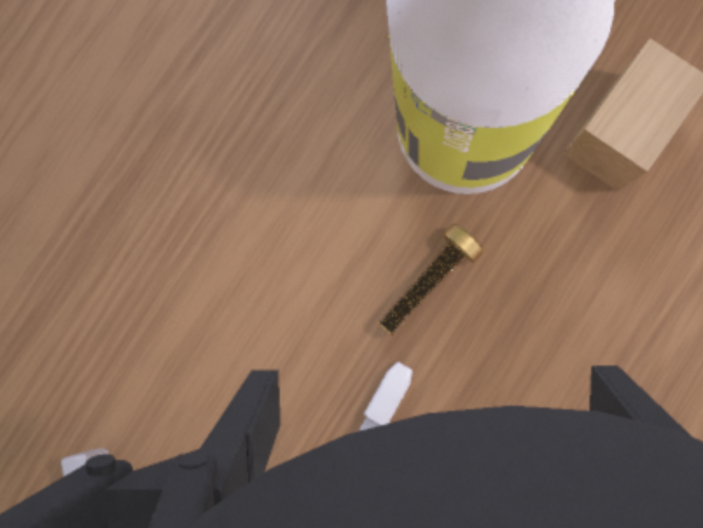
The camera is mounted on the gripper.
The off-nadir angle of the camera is 7 degrees.
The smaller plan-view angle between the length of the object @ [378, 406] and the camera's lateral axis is 60 degrees.
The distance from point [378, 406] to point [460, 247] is 7.8 centimetres.
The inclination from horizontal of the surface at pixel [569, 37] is 62 degrees.
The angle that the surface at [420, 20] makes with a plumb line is 28 degrees.
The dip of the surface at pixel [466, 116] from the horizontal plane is 90 degrees.
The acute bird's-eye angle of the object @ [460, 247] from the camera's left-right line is 47 degrees.
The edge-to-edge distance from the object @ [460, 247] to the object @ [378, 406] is 1.2 centimetres.
